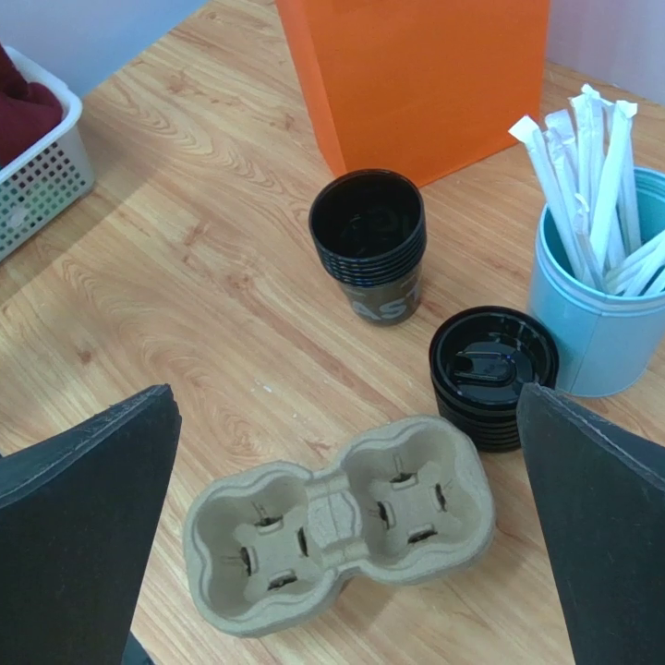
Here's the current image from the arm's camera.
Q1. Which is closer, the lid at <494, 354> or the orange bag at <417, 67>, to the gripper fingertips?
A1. the lid

